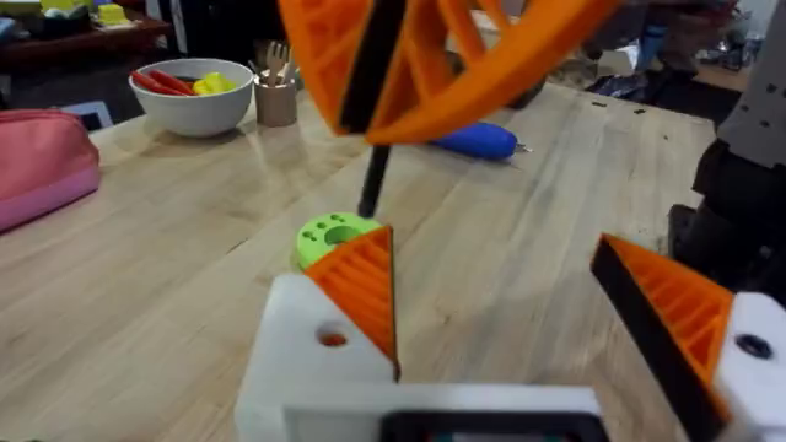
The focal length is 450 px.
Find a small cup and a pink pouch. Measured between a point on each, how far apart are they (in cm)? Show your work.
Small cup: at (276, 103), depth ≈ 63.0 cm
Pink pouch: at (50, 176), depth ≈ 44.1 cm
Difference across the image ≈ 21.4 cm
Depth difference = 63.0 − 44.1 = 18.9 cm
Distance = √(difference across the image² + depth difference²) = √(21.4² + 18.9²) = 28.6 cm
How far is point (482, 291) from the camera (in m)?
0.41
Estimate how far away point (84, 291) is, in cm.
37.0
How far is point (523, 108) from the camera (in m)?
0.79
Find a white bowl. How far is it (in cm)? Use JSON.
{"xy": [203, 116], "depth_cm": 55.6}
